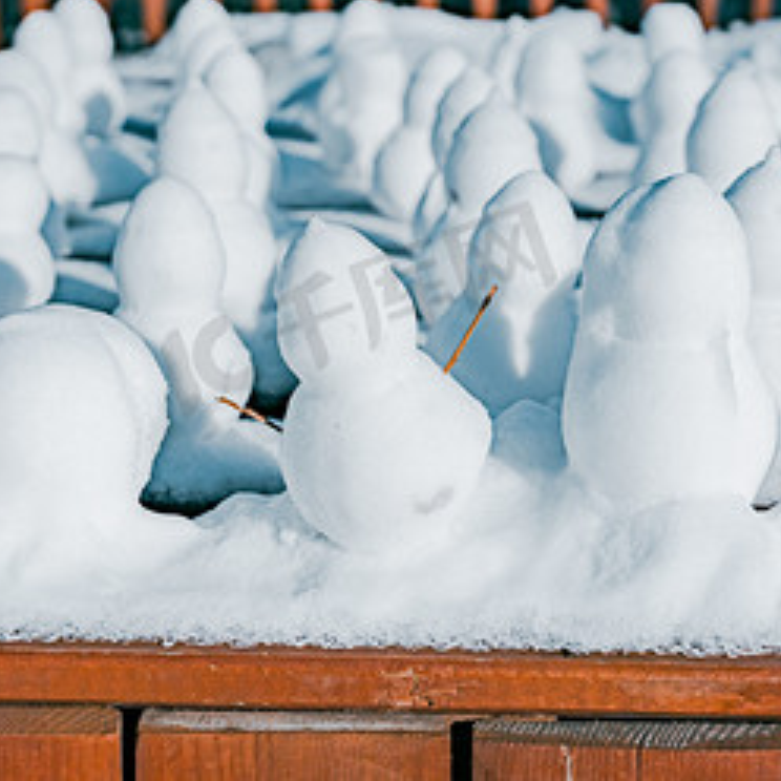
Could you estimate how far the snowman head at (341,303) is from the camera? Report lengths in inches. About 54 in
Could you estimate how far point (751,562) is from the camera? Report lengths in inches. About 53 in
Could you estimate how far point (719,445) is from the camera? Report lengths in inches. About 54 in
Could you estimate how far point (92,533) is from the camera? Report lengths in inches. About 55 in
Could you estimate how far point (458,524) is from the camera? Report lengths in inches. About 55 in
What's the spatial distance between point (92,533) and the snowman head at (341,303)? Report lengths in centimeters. About 20 cm
